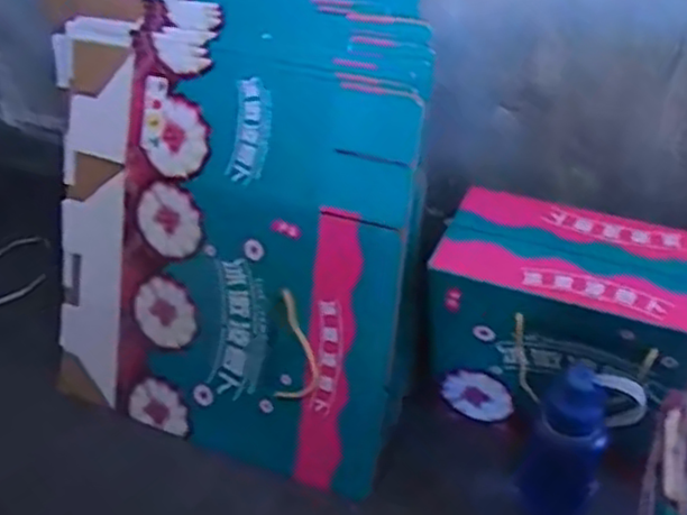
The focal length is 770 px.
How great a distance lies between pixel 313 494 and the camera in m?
0.947

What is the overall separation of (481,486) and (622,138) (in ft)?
1.435

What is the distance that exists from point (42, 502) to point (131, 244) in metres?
0.343

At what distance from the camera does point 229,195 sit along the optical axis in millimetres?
889

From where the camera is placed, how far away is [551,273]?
0.785 m

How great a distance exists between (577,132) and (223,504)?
61.6 centimetres

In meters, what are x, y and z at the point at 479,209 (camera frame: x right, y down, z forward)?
(0.156, -0.055, 0.867)

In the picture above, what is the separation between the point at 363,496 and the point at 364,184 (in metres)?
0.372

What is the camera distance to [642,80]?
789 mm

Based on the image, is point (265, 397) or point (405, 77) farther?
point (265, 397)

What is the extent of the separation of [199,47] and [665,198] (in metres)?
0.578

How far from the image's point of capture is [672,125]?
82.1cm

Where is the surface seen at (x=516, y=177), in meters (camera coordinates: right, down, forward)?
(0.218, -0.100, 0.951)

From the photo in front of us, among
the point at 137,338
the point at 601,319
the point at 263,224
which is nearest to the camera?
the point at 601,319

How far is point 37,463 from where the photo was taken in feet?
3.476

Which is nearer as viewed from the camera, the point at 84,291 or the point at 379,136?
the point at 379,136

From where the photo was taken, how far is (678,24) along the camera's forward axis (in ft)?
2.400

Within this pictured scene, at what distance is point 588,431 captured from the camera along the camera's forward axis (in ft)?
2.461

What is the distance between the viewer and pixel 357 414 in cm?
90.4

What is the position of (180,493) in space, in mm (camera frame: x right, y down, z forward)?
(-202, 292, 985)

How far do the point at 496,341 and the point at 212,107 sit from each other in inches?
16.27

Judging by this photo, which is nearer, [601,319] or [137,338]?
[601,319]

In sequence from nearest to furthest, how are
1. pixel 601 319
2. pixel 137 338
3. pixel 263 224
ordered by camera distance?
1. pixel 601 319
2. pixel 263 224
3. pixel 137 338
